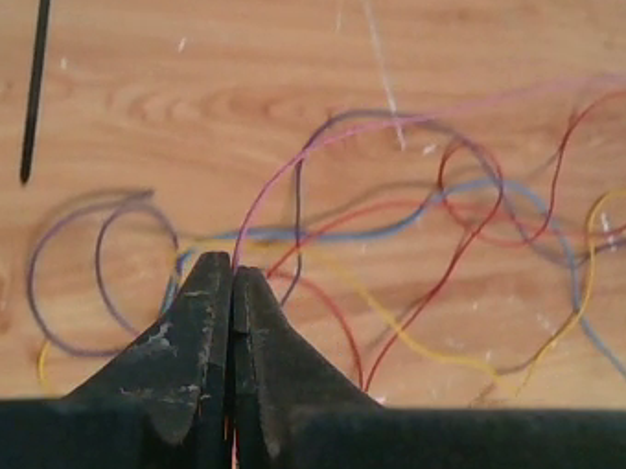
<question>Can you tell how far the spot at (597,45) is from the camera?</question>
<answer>54.1 centimetres</answer>
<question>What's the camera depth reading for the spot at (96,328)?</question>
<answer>33.1 centimetres</answer>
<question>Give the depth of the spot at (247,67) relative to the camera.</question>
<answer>39.0 centimetres</answer>
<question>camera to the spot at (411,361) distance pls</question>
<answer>42.0 centimetres</answer>
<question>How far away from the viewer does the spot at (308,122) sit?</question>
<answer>40.5 centimetres</answer>
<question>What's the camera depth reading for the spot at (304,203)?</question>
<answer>39.7 centimetres</answer>
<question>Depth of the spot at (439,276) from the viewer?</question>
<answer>43.8 centimetres</answer>
